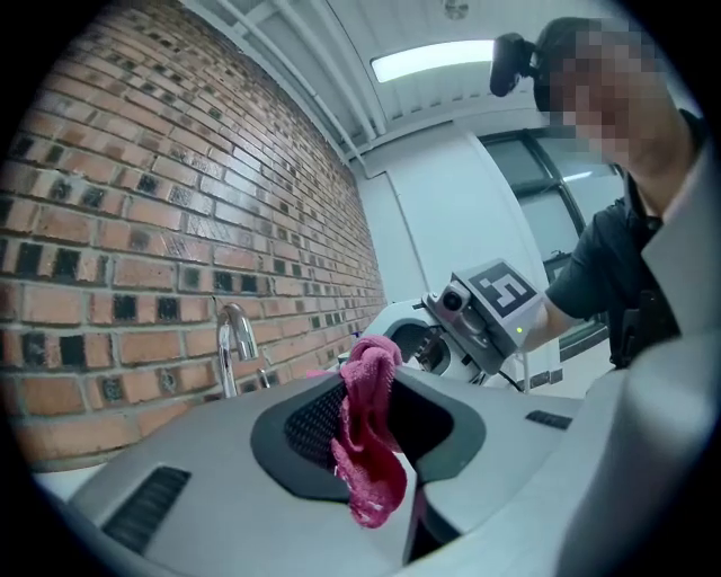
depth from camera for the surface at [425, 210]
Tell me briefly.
Roughly 151 cm from the viewpoint.

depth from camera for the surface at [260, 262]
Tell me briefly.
Roughly 43 cm from the viewpoint.

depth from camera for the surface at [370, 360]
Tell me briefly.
Roughly 10 cm from the viewpoint.

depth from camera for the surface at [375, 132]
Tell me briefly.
Roughly 155 cm from the viewpoint.

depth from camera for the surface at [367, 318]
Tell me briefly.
Roughly 105 cm from the viewpoint.

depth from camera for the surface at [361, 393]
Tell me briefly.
Roughly 10 cm from the viewpoint.

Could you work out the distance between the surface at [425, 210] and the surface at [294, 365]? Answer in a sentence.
That's roughly 165 cm.

